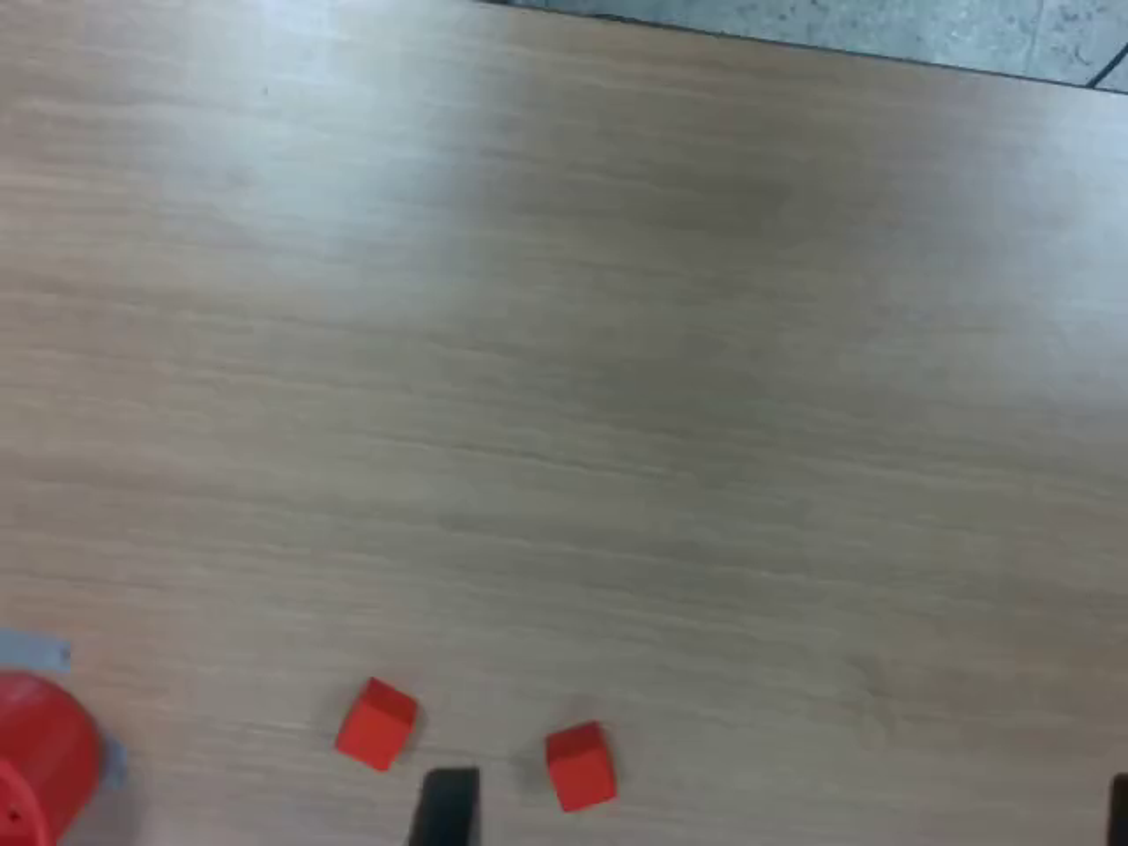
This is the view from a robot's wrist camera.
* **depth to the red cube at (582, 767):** 47.5cm.
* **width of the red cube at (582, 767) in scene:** 2.8cm.
